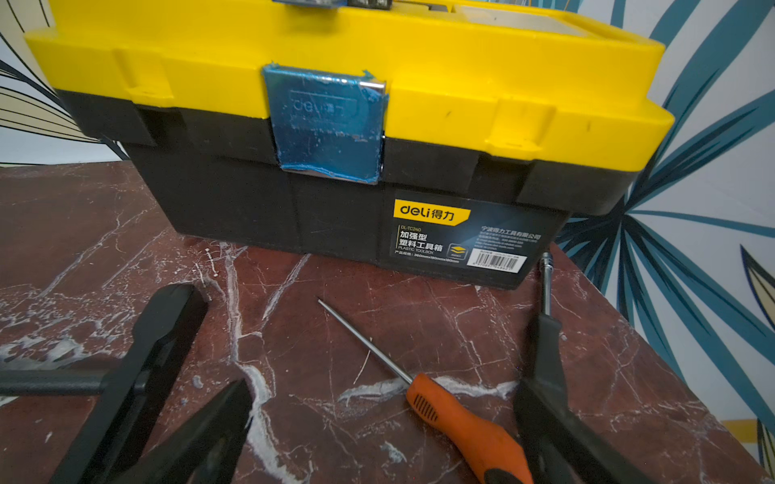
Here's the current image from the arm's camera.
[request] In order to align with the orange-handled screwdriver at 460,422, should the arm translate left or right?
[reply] right
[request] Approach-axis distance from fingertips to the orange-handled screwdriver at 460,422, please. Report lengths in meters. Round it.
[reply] 0.03m
